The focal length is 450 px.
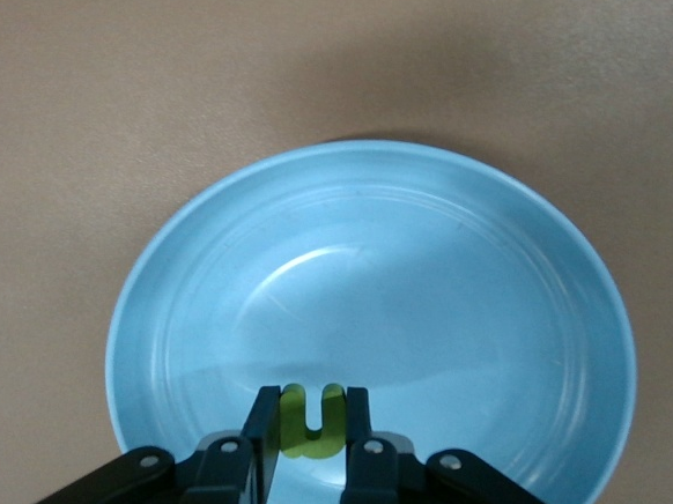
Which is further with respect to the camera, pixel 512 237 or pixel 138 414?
pixel 138 414

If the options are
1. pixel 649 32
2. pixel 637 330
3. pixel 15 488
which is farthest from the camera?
pixel 15 488

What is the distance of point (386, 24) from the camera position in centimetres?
15.8

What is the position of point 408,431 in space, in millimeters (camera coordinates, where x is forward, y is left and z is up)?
(193, -32, -78)

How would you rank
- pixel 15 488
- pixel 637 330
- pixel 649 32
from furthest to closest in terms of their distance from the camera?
pixel 15 488
pixel 637 330
pixel 649 32

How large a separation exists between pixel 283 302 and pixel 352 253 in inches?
1.35

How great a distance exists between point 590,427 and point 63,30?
0.25 m

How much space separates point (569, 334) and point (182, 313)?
0.497 ft

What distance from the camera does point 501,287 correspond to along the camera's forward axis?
6.80 inches

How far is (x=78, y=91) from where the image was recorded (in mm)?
169

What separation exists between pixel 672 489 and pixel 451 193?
177mm

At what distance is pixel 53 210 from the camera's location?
18.1cm

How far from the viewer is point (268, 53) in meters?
0.16

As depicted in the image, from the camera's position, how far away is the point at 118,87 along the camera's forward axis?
0.550 ft

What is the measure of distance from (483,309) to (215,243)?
10.8cm

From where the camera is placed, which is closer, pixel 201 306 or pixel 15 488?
pixel 201 306

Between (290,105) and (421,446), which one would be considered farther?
(421,446)

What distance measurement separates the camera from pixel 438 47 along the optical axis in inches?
6.25

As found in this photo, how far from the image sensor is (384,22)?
0.16 metres

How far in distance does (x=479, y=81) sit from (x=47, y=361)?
214 millimetres

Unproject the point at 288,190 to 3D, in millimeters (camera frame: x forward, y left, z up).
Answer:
(161, 17, 22)

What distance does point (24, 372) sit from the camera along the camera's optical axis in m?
0.20

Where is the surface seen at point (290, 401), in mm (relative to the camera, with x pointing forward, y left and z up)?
(150, 15, -50)
